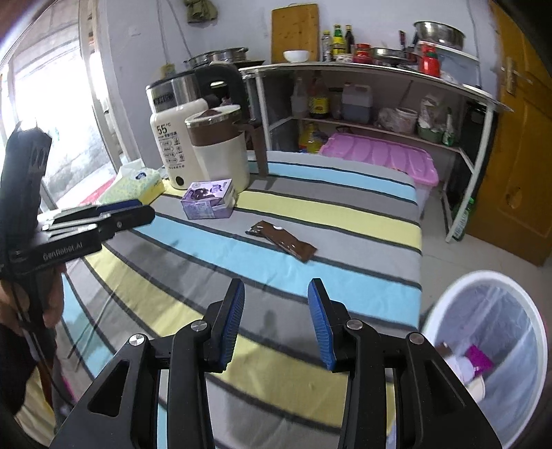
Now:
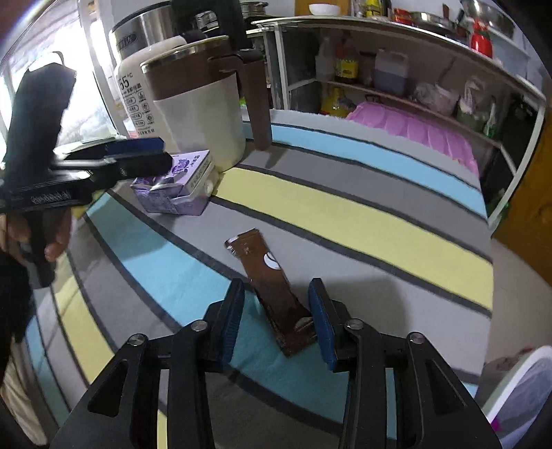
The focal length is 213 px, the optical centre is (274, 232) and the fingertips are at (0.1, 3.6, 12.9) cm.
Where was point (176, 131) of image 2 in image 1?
[209, 167]
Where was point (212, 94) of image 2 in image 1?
[233, 144]
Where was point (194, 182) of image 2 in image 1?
[226, 197]
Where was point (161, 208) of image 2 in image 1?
[203, 214]
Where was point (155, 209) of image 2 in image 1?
[197, 215]
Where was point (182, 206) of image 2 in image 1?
[219, 212]
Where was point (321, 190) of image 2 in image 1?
[301, 199]
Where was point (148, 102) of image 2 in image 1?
[183, 145]
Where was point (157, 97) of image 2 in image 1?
[196, 144]
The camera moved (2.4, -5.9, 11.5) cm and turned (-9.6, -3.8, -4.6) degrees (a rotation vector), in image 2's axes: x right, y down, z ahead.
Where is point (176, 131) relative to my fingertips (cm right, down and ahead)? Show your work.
Match in image 1: (209, 167)
Lens distortion: too large to triangulate
Depth by eye ≈ 16.8 cm
Right of the camera ≈ -9.2 cm
Down from the camera ≈ -9.4 cm
Offset = (right, down, depth) - fingertips = (-9.2, -9.4, 16.8) - (0.1, 3.6, 12.9) = (-9.3, -13.0, 3.9) cm
Between the fingers? no
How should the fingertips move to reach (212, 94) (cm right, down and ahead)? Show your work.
Match in image 1: (233, 144)
Lens distortion: too large to triangulate
Depth by eye ≈ 14.5 cm
Right of the camera ≈ -5.2 cm
Down from the camera ≈ -11.5 cm
Offset = (right, down, depth) - fingertips = (-5.2, -11.5, 14.5) - (0.1, 3.6, 12.9) = (-5.3, -15.1, 1.6) cm
Between the fingers? no
